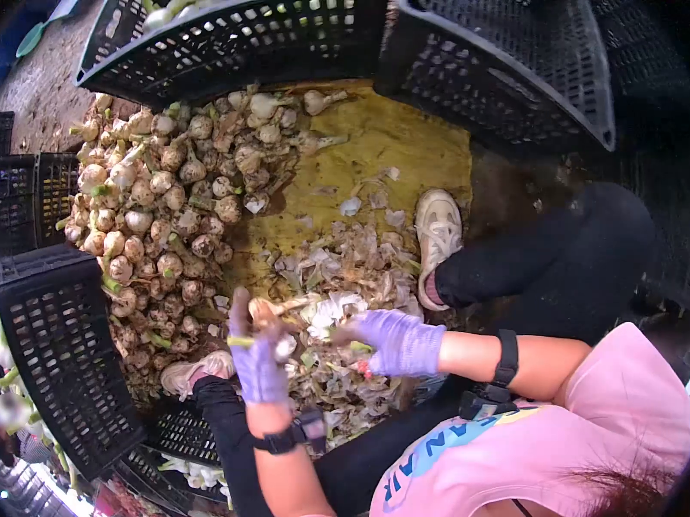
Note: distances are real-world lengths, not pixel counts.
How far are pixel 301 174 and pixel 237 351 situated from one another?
1.193 ft

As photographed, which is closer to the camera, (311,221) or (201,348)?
(311,221)

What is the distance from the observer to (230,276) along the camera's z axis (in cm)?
57.7

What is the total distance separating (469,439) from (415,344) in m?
0.12

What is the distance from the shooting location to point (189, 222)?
45.4 cm

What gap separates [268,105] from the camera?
38.5cm

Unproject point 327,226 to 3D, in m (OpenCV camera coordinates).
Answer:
(-0.034, -0.064, 0.530)

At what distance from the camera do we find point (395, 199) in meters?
0.52

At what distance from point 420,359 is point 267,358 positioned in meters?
0.18

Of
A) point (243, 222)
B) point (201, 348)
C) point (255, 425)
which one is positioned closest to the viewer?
point (255, 425)

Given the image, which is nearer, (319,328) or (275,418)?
(275,418)

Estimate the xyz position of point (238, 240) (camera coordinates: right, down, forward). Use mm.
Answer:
(-235, -41, 553)

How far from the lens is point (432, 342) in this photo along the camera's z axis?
0.836ft

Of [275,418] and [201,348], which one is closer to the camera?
[275,418]

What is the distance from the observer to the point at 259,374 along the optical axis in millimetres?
284

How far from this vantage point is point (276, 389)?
0.30 m

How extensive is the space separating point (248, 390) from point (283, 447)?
0.303 feet

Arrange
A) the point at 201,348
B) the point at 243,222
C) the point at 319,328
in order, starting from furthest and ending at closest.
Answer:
1. the point at 201,348
2. the point at 243,222
3. the point at 319,328

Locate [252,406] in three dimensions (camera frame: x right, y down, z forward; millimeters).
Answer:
(-114, 185, 279)

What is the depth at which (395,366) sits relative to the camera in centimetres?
26.3

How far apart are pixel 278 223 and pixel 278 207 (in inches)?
1.32

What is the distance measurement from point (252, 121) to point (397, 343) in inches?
17.40

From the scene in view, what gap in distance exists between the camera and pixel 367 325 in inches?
11.78
